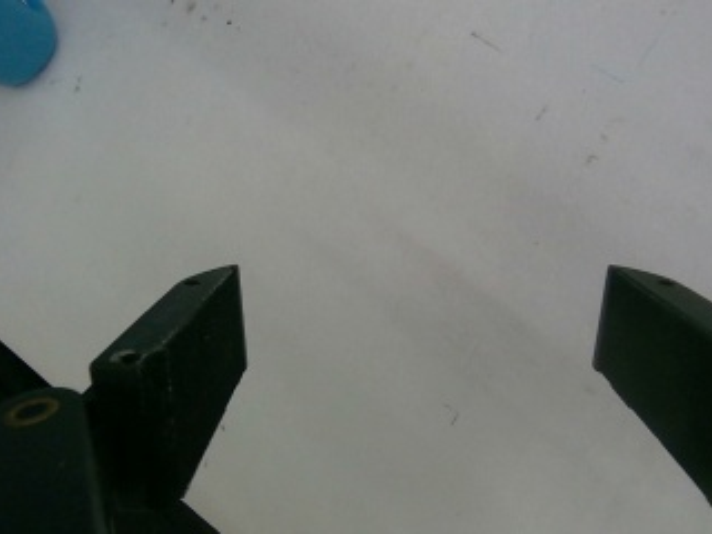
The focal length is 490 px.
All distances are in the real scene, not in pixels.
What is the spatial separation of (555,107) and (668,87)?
0.142ft

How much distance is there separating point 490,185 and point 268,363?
0.12 meters

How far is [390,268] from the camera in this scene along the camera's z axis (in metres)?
0.20

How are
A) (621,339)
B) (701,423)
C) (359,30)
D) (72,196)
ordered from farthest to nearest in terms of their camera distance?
1. (72,196)
2. (359,30)
3. (621,339)
4. (701,423)

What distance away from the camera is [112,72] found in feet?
0.78

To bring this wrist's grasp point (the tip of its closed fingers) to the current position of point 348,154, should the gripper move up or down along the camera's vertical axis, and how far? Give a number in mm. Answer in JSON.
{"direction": "up", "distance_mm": 55}

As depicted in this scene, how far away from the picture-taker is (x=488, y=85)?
199 mm

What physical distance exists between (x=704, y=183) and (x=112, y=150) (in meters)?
0.26

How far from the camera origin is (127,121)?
0.764 ft

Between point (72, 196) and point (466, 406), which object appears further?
point (72, 196)

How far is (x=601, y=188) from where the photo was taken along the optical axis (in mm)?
186

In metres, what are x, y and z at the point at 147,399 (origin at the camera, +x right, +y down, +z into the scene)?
(-0.029, 0.018, 0.068)

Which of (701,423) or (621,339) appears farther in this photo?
(621,339)

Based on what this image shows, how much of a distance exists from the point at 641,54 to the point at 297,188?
150 millimetres

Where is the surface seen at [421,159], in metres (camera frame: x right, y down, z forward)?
(0.028, -0.045, 0.202)

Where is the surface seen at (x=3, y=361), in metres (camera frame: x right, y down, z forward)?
(-0.256, 0.069, 0.359)

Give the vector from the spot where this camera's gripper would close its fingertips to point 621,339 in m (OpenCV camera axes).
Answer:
(0.038, 0.008, -0.020)

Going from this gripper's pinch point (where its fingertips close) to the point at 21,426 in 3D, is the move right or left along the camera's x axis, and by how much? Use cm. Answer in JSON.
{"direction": "left", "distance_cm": 5.5}

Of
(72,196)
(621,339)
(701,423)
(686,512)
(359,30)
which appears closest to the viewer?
(701,423)

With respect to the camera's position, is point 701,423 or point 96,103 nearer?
point 701,423

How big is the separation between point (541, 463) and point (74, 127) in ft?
0.85

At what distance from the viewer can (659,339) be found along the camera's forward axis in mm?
81

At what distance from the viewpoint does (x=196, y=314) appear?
8.0 cm

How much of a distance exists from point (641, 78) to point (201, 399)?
0.653 feet

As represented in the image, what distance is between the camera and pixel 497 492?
18.4cm

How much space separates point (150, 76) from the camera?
0.763ft

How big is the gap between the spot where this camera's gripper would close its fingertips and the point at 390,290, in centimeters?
8.8
